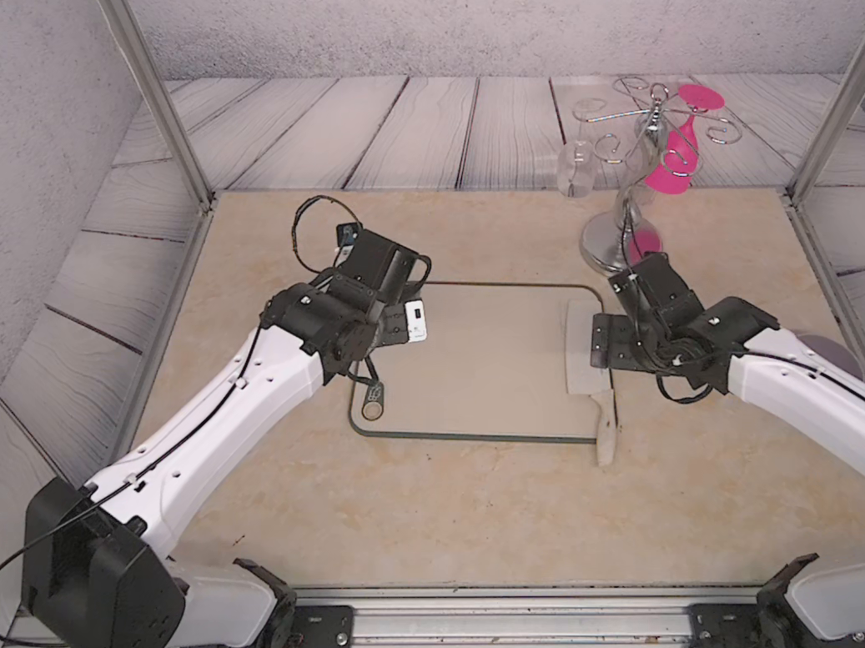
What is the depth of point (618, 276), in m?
0.668
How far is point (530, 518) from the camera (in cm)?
84.5
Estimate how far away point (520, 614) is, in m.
0.777
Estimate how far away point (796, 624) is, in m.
0.636
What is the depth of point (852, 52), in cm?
104.3
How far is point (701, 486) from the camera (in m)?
0.868
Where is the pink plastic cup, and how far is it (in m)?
(682, 151), 1.026 m
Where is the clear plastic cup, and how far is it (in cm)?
(575, 167), 108.7 cm
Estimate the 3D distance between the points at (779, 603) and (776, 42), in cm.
81.7
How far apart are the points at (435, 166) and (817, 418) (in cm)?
84.8
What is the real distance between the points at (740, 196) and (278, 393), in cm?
103.8
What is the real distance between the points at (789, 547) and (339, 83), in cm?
97.0
